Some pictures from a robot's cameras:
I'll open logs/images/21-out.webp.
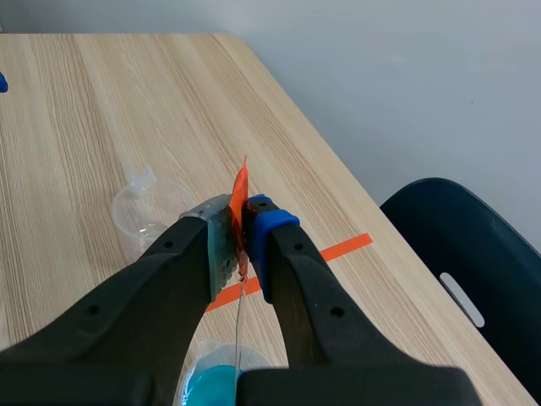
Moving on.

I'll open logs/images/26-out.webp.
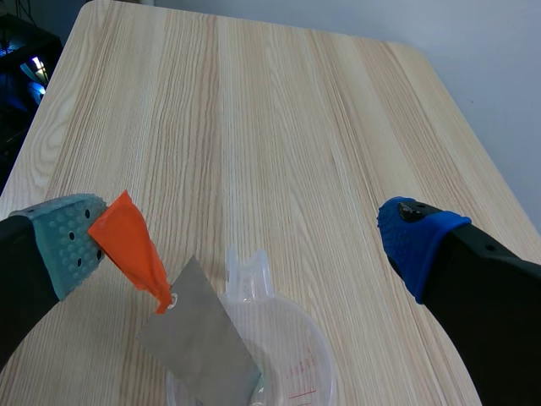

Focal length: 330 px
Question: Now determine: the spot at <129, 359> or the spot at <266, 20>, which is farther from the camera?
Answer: the spot at <266, 20>

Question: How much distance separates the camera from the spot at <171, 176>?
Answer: approx. 0.351 meters

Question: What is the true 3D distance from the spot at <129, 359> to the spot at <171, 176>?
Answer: approx. 0.180 meters

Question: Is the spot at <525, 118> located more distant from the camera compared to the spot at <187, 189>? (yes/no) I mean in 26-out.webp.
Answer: yes

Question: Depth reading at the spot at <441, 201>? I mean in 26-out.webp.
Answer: approx. 0.411 meters

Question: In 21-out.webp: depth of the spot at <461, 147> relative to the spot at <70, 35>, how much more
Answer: approx. 0.350 meters

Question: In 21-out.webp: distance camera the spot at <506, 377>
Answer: approx. 0.474 meters

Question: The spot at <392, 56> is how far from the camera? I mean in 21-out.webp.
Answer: approx. 0.866 meters

